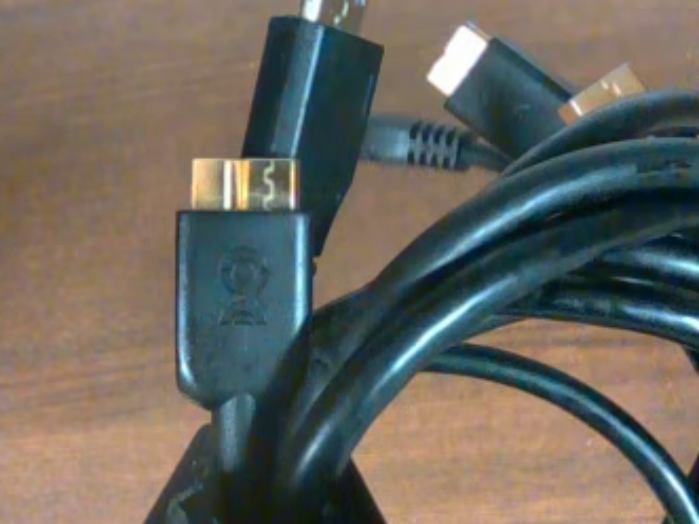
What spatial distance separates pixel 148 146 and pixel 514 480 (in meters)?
0.256

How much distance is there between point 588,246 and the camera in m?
0.078

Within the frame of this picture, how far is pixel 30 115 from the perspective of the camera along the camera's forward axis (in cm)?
40.1

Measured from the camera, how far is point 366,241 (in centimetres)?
35.0

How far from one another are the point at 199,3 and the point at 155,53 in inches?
1.69

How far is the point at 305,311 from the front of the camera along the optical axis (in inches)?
3.22

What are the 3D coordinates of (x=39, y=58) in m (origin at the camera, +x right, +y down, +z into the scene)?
(-0.199, -0.130, 0.414)

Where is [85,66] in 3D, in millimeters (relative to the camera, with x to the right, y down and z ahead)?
(-165, -122, 407)

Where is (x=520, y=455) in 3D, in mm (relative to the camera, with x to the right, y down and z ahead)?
(73, 84, 312)

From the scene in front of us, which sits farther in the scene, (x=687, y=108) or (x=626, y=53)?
(x=626, y=53)

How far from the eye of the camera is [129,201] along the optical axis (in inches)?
14.74

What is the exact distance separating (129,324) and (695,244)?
1.016ft

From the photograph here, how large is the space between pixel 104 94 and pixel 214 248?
35.8cm

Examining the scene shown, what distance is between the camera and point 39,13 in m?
0.426

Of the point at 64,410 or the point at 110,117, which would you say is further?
the point at 110,117

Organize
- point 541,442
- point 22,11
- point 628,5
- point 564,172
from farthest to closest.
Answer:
point 22,11 → point 628,5 → point 541,442 → point 564,172

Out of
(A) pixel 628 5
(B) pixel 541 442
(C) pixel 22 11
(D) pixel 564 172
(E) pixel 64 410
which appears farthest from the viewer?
(C) pixel 22 11

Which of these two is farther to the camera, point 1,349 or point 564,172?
point 1,349

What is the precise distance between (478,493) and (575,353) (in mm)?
75

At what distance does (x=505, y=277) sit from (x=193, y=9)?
0.386 m

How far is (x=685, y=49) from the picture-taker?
360 mm

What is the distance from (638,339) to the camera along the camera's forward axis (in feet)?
1.054

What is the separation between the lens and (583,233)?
78 mm
